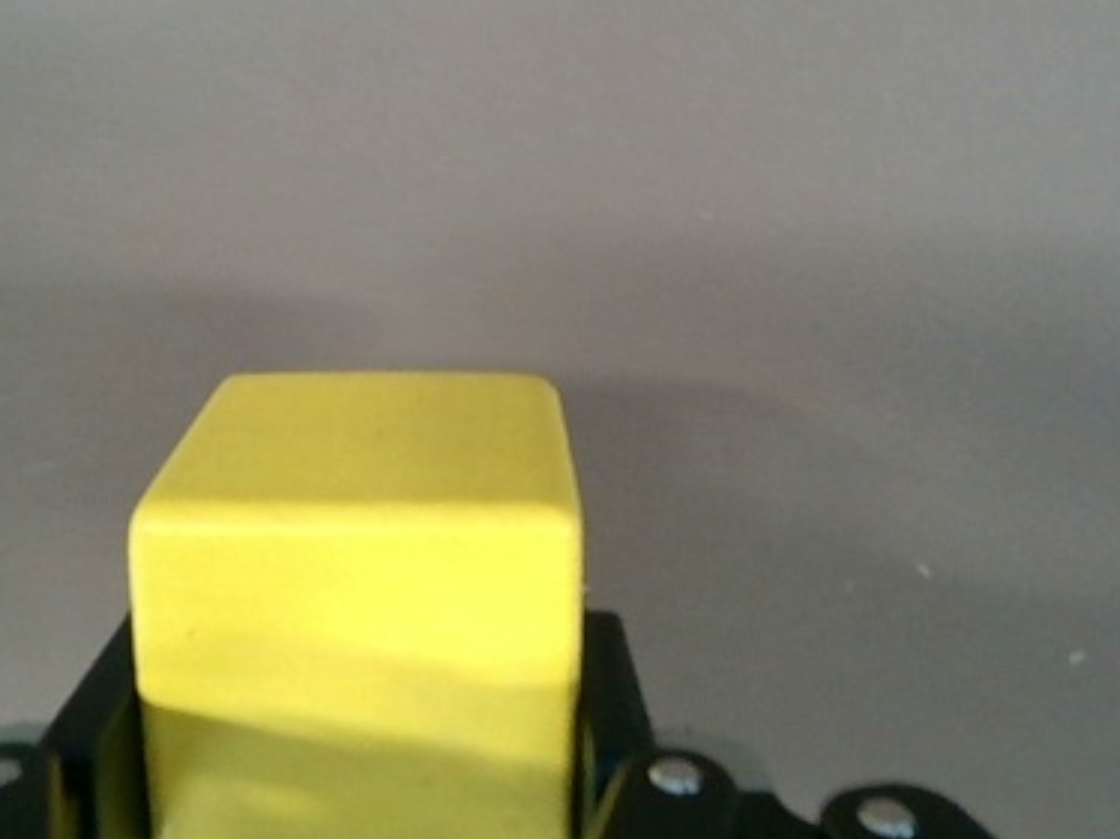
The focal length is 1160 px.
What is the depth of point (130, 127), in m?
0.237
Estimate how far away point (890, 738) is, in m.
0.247
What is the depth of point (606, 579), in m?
0.246
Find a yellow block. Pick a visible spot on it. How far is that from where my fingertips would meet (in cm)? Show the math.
Where the fingertips would meet: pixel (380, 675), depth ≈ 16.4 cm
Yellow block: pixel (351, 540), depth ≈ 12.4 cm
Forward = object depth - fingertip depth = 12.4 - 16.4 = -4.0 cm
Right of the fingertips ≈ 0.0 cm
Down from the fingertips ≈ -2.9 cm
Total distance = √(forward² + right² + down²) = √((-4.0)² + 0.0² + (-2.9)²) = 4.9 cm
